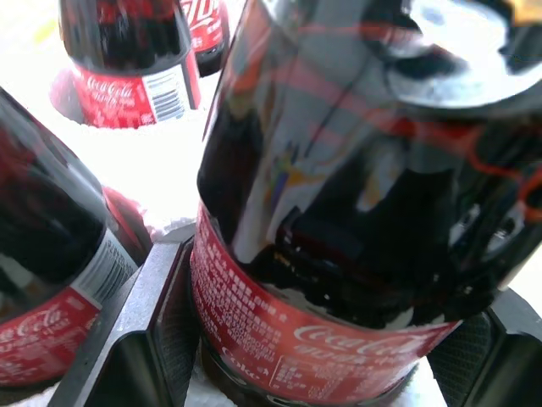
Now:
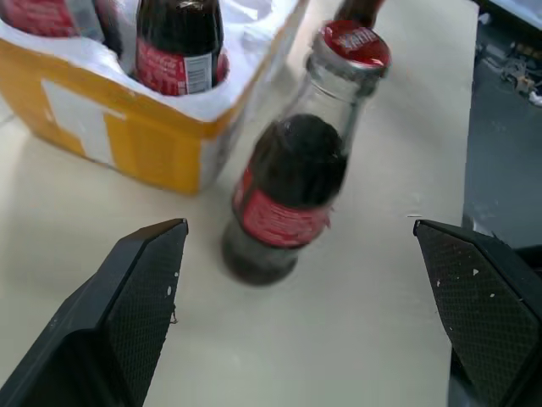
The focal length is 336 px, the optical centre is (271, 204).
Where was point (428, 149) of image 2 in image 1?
out of view
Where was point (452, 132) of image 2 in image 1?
out of view
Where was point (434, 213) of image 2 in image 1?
out of view
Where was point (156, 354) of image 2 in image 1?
on the gripper
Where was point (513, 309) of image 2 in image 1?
on the gripper
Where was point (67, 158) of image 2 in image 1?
out of view
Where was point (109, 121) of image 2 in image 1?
out of view
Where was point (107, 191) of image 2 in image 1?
out of view
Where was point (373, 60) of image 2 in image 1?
out of view
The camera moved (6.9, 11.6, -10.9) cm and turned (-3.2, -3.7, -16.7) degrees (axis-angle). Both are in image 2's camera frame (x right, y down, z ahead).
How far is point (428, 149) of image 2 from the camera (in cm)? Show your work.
In image 1: out of view, so can't triangulate
Depth ≈ 36.5 cm
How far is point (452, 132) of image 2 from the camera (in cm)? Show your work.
In image 1: out of view, so can't triangulate
Depth ≈ 39.3 cm
